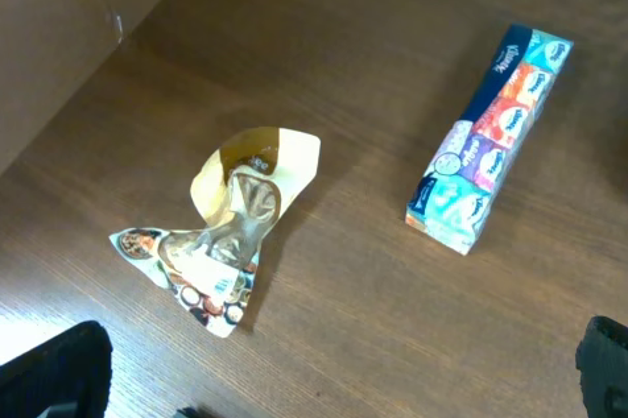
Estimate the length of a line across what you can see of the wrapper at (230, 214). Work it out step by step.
True span ≈ 20.1 cm
Edges: (166, 289), (302, 132)
Span in pixels = √((302 − 166)² + (289 − 132)²) = 208 px
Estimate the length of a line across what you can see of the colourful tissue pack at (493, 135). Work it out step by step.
True span ≈ 6.5 cm
Edges: (461, 118), (518, 148)
Span in pixels = √((518 − 461)² + (148 − 118)²) = 64 px
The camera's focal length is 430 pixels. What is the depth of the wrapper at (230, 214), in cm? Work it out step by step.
Depth = focal length × true span ÷ span in pixels = 430 × 20.1 ÷ 208 = 41.6 cm
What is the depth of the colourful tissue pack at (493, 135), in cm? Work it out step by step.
Depth = focal length × true span ÷ span in pixels = 430 × 6.5 ÷ 64 = 43.7 cm
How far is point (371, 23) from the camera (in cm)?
56.9
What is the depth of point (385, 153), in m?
0.494
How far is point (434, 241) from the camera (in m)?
0.451
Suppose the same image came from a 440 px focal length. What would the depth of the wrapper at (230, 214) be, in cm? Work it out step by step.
Depth = focal length × true span ÷ span in pixels = 440 × 20.1 ÷ 208 = 42.5 cm
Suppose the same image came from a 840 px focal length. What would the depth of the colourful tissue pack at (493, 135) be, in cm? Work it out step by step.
Depth = focal length × true span ÷ span in pixels = 840 × 6.5 ÷ 64 = 85.3 cm
